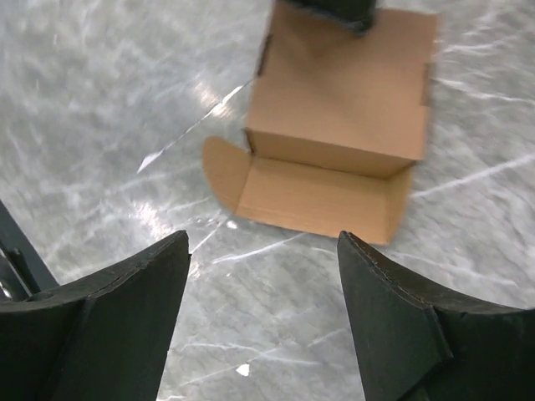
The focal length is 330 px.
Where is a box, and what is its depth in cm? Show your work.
Location: (337, 123)
Edges: (250, 105), (425, 132)
Apparent size = √((425 − 250)² + (132 − 105)²) = 177 px
Actual size ≈ 10.8 cm
Distance = focal length × actual size ÷ apparent size = 330 × 10.8 ÷ 177 = 20.1 cm
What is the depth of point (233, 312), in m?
0.25
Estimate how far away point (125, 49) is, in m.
0.29
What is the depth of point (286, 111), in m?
0.20
